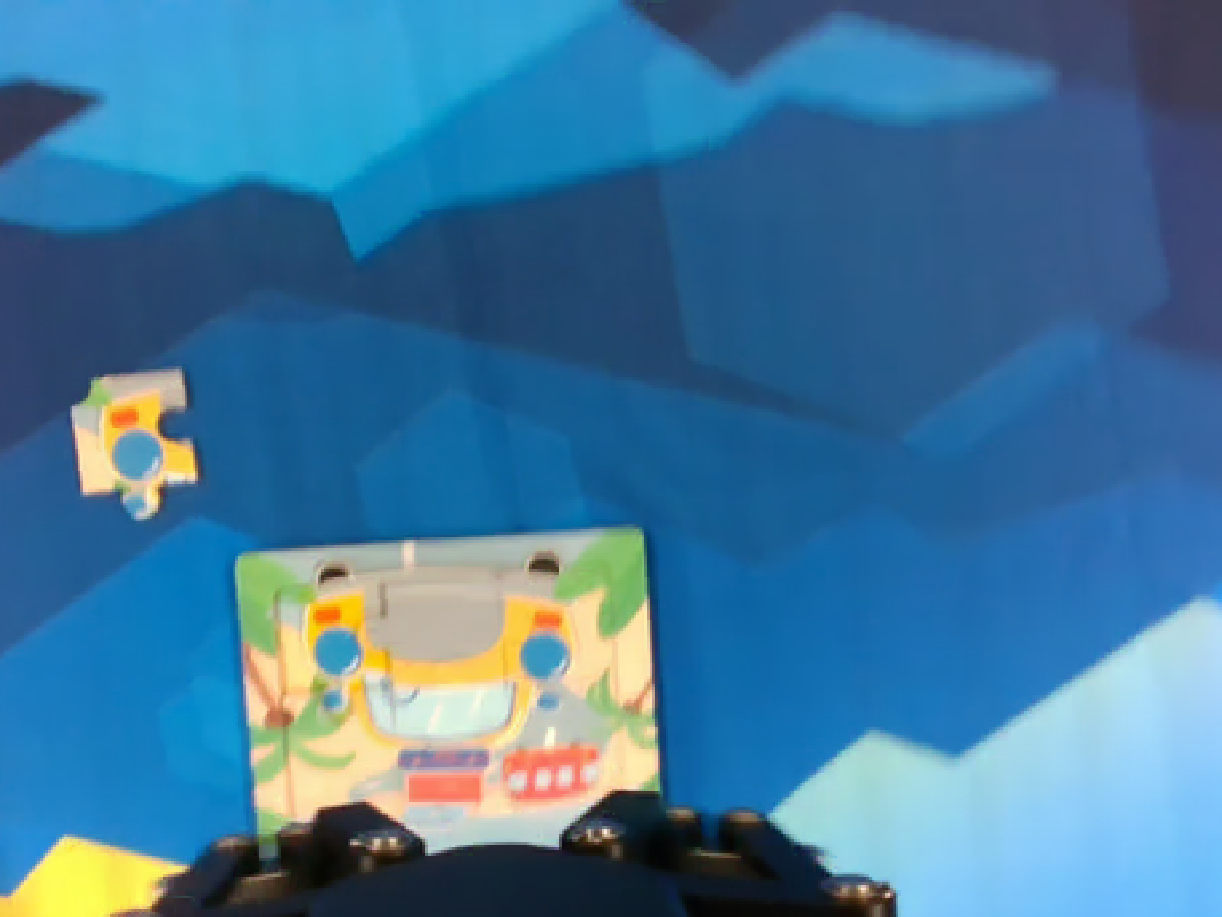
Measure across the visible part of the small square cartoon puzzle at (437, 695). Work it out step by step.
Real size ≈ 14.8 cm
Endpoints: (247, 708), (653, 681)
Apparent size = √((653 - 247)² + (708 - 681)²) = 407 px
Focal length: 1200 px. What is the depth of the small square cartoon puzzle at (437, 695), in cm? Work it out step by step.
Distance = focal length × real size / apparent size = 1200 × 14.8 / 407 = 43.6 cm
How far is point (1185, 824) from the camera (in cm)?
44.4
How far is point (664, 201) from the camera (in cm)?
42.3
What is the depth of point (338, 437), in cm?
43.3
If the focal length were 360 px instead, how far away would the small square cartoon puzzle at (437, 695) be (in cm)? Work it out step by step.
Distance = focal length × real size / apparent size = 360 × 14.8 / 407 = 13.1 cm
